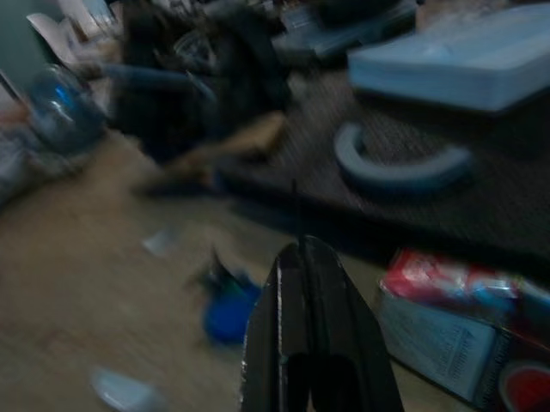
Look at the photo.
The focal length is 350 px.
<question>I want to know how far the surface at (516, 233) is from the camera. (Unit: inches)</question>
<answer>It's roughly 4.9 in from the lens.</answer>
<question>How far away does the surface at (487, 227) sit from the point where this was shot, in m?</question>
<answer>Close to 0.131 m.</answer>
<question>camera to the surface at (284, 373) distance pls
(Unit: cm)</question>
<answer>Roughly 6.2 cm.</answer>
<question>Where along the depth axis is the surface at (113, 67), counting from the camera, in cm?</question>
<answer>24.5 cm or so.</answer>
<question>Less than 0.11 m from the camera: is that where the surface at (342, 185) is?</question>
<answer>no</answer>
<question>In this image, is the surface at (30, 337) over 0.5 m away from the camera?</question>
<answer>no</answer>
